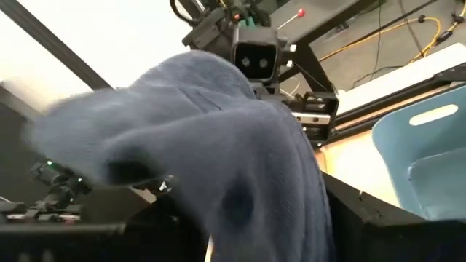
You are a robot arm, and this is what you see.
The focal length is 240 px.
Looking at the image, is the cloth at pixel (x=211, y=145) situated on the gripper's left or right? Answer in a sentence.
To line up with the cloth at pixel (x=211, y=145), the gripper must shift left.
Estimate the vertical offset, in the end effector's frame, from the end-effector axis to the cloth at pixel (x=211, y=145). Measure in mm. Answer in a sentence.
The vertical component of the cloth at pixel (x=211, y=145)'s offset from the gripper axis, in the wrist image, is 30 mm up.
